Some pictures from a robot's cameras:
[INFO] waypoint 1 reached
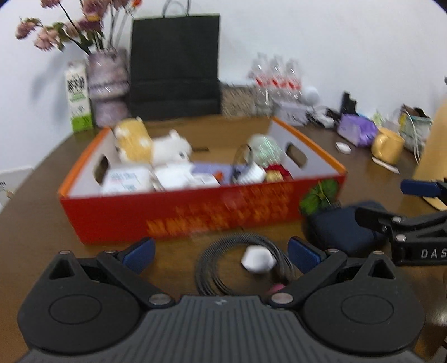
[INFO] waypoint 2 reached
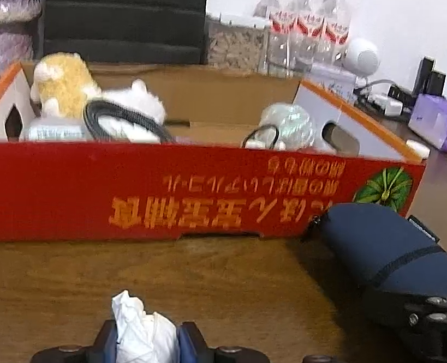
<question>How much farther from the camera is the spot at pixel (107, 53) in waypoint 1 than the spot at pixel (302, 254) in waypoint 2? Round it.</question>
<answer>14 centimetres</answer>
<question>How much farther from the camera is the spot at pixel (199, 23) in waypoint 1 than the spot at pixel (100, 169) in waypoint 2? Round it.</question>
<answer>22 centimetres</answer>
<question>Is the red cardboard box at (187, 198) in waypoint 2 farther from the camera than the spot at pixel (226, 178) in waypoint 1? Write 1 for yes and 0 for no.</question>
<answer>0</answer>
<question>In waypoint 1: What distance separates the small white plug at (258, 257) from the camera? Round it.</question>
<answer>around 19 centimetres</answer>
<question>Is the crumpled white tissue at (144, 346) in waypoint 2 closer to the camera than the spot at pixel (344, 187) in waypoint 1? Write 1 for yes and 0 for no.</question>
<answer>1</answer>
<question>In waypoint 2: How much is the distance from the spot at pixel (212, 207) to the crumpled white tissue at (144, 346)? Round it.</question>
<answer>around 14 centimetres</answer>
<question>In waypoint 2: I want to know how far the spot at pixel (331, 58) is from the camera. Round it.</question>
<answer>around 77 centimetres</answer>
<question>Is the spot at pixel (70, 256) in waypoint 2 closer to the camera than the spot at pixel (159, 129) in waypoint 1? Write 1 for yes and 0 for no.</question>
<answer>1</answer>
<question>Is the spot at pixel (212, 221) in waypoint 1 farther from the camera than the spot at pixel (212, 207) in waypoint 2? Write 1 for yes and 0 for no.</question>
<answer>0</answer>
